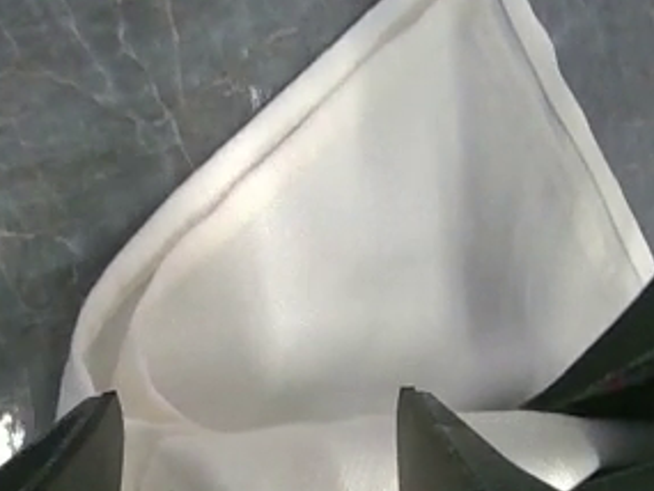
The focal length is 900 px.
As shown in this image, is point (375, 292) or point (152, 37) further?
point (375, 292)

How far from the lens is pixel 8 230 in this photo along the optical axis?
6.60 inches

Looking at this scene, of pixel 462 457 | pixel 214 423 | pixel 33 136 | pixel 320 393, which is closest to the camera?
pixel 462 457

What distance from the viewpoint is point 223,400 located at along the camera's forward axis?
0.667ft

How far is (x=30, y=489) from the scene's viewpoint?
0.321 feet

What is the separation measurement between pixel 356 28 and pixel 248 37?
0.107ft

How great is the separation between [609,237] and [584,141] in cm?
3.4

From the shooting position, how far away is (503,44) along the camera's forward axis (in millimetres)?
258

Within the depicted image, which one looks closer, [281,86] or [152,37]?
[152,37]

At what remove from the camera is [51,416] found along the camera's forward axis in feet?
0.576

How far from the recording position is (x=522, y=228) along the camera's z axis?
27.0cm

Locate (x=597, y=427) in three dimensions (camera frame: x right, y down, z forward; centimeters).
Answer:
(6.7, 4.6, 22.6)

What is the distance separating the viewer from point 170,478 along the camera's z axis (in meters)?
0.162

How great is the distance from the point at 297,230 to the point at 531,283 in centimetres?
9.3

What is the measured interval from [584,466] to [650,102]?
5.74 inches

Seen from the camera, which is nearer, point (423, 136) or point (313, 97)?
point (313, 97)

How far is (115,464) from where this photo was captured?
135mm

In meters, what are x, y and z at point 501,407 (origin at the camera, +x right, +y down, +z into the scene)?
(0.052, 0.049, 0.270)

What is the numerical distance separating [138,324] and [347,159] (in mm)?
68

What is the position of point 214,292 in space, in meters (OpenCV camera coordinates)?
(-0.025, 0.011, 0.200)

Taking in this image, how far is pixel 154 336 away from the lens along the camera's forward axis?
19.0cm

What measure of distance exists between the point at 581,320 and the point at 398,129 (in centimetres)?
10.3

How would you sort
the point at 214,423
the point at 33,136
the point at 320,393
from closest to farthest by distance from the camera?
1. the point at 33,136
2. the point at 214,423
3. the point at 320,393
